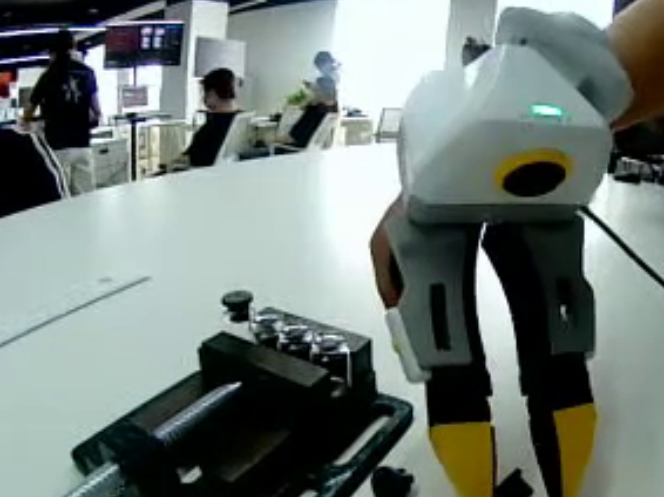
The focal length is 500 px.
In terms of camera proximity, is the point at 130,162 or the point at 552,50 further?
the point at 130,162

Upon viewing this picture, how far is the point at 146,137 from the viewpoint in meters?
5.598

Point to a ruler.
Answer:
(12, 334)

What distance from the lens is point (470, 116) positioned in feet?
0.493

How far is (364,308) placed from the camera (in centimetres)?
41.8

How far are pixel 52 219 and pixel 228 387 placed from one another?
2.374 feet

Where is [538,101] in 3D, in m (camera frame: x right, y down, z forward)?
(0.065, -0.051, 0.149)

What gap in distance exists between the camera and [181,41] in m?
3.241

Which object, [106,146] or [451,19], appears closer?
[106,146]

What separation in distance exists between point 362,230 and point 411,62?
5370 millimetres

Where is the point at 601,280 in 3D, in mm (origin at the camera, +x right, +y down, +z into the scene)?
(298, 30, 493)

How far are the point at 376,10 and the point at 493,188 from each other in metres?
6.142

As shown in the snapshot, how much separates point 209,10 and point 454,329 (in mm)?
6947

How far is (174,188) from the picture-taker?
96.8 centimetres

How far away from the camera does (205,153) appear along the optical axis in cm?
278.5

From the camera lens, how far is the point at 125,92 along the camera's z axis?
3.220 metres

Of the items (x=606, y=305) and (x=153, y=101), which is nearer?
(x=606, y=305)

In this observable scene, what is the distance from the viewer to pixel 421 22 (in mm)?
5352
